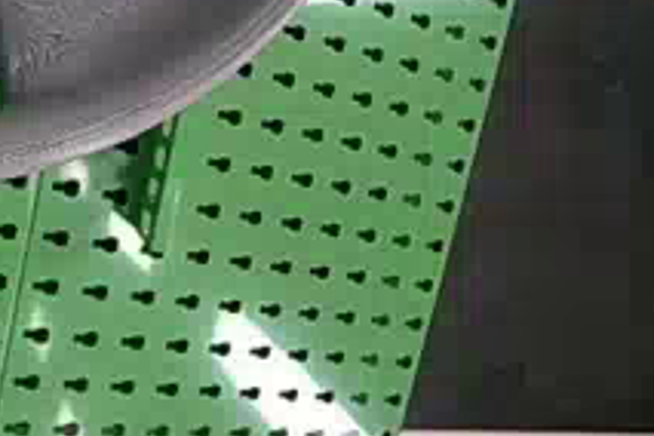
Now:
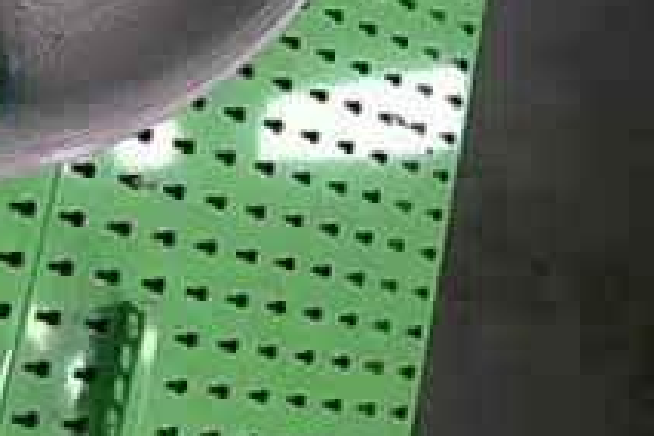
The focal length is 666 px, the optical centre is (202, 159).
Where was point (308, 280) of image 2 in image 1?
[347, 108]
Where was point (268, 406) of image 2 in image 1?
[301, 234]
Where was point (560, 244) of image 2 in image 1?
[616, 89]
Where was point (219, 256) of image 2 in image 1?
[255, 75]
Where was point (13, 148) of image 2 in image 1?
moved
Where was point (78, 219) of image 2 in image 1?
hidden
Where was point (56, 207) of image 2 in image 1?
hidden
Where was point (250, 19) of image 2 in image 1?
moved
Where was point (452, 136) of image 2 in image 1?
out of view
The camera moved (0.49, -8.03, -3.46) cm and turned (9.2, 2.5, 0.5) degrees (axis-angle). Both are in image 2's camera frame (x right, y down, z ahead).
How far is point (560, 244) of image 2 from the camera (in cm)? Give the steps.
Same point in image 1: (616, 89)
Lens distortion: small
With the camera's turn undone = (616, 89) rotated by (-9.2, -2.5, -0.5) degrees = (575, 193)
Disparity in y = 193 − 244 = -51 px
Pixels from centre = 193 − 159 = 34 px
Depth = (focal length × move down − pixels from centre × move ahead) / disparity = (666 × (-8.03) − 34 × (-3.46)) / (-51) = (-5347.98 − (-117.64)) / (-51) = -5230.34 / (-51) = 102.6 cm
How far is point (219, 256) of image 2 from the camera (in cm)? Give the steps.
Same point in image 1: (255, 75)
Lens distortion: small
With the camera's turn undone = (255, 75) rotated by (-9.2, -2.5, -0.5) degrees = (225, 182)
Disparity in y = 182 − 256 = -74 px
Pixels from centre = 182 − 159 = 23 px
Depth = (focal length × move down − pixels from centre × move ahead) / disparity = (666 × (-8.03) − 23 × (-3.46)) / (-74) = (-5347.98 − (-79.58)) / (-74) = -5268.4 / (-74) = 71.2 cm
